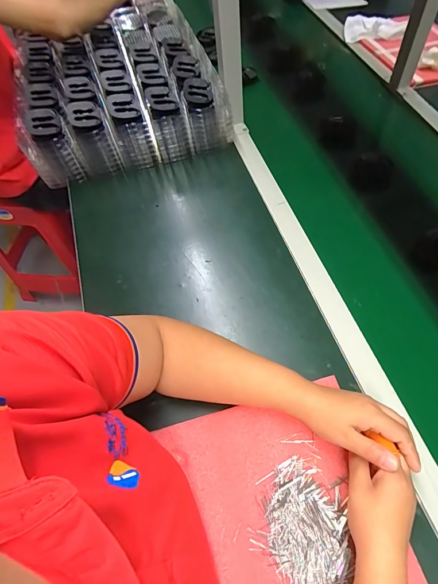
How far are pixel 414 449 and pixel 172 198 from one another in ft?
1.898

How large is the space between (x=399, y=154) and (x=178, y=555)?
0.928 m

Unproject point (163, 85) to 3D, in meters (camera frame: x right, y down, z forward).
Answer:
(-0.101, -0.398, 0.695)

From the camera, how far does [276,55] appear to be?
3.233 ft

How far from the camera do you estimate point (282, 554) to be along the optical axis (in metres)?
0.325

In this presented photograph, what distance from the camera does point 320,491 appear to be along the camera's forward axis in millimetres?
351

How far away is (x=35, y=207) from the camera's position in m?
1.127

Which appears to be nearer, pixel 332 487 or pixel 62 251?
pixel 332 487

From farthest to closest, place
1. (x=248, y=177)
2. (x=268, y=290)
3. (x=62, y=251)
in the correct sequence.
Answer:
1. (x=62, y=251)
2. (x=248, y=177)
3. (x=268, y=290)

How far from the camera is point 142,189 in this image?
0.697m

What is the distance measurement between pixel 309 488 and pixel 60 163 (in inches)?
27.05

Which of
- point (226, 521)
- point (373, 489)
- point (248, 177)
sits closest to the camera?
point (373, 489)

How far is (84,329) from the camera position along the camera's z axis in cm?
29.9

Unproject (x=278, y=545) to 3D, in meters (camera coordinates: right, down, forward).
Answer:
(0.065, 0.278, 0.330)

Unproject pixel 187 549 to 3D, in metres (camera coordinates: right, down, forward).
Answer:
(-0.026, 0.218, 0.265)

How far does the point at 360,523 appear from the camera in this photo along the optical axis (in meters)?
0.288

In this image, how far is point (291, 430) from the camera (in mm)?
394

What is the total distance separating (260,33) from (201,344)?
3.726 feet

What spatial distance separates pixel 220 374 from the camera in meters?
0.384

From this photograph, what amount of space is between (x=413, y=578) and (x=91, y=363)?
1.285ft

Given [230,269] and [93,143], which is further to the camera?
[93,143]

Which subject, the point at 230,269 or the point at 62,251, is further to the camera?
the point at 62,251
